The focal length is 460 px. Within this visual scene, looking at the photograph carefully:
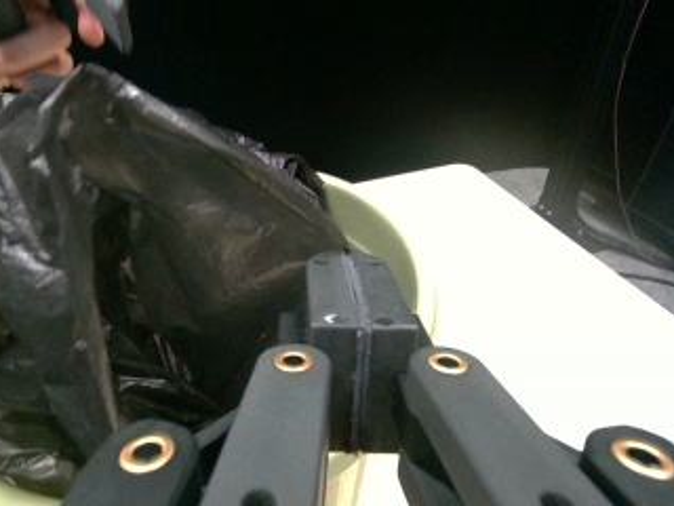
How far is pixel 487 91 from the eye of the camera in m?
1.403

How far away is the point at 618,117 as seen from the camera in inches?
57.92

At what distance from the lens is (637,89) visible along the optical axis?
1403 mm

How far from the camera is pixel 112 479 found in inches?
1.90

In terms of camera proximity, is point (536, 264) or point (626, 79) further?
point (626, 79)

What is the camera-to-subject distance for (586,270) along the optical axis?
1.666 ft

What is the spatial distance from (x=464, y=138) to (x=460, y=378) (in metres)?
1.491

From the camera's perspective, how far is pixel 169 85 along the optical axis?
1063 mm

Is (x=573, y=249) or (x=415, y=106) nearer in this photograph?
(x=573, y=249)

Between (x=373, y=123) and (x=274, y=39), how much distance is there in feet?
1.199

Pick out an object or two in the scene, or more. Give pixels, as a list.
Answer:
- crinkled bag (62,211)

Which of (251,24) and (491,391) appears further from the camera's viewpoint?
(251,24)

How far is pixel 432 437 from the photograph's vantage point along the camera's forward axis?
0.065 metres

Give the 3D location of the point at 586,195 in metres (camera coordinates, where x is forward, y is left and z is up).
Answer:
(1.647, -0.850, 0.199)

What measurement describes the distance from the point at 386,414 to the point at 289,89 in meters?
1.189

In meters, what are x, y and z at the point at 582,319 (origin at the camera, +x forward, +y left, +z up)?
(0.452, -0.230, -0.063)

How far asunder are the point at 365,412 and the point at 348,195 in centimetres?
18.9

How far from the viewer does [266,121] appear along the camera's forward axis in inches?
47.04
